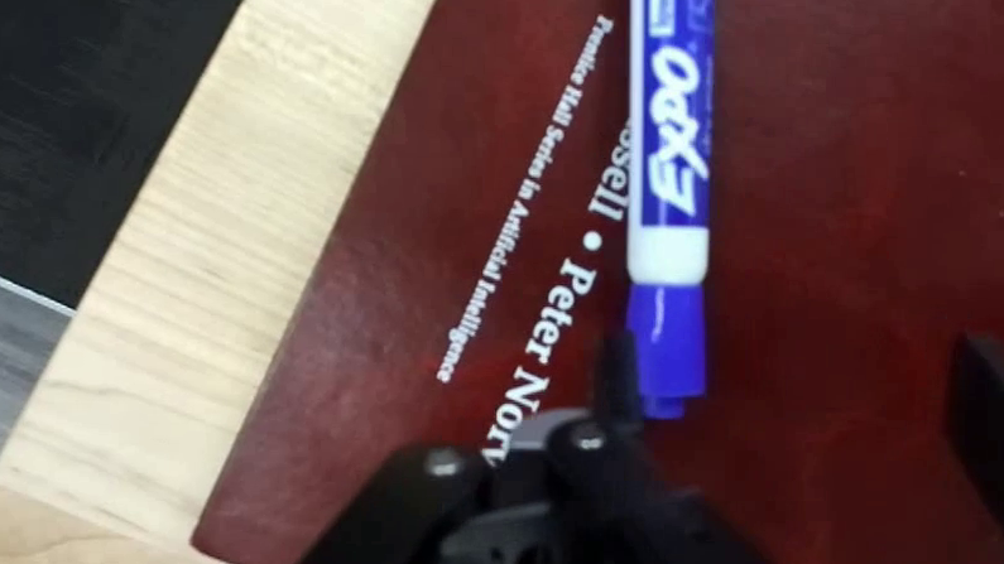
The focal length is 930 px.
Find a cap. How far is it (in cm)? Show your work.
Location: (666, 305)
Edges: (664, 285), (668, 418)
Size in pixels = sqrt((668 - 664)**2 + (418 - 285)**2) = 133 px
True size ~ 3.0 cm
Depth = focal length * true size / size in pixels = 930 * 3.0 / 133 = 21.0 cm
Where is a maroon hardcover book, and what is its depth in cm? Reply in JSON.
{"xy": [985, 158], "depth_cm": 22.0}
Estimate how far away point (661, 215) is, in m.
0.194
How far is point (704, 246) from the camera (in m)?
0.199
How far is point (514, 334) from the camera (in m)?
0.200
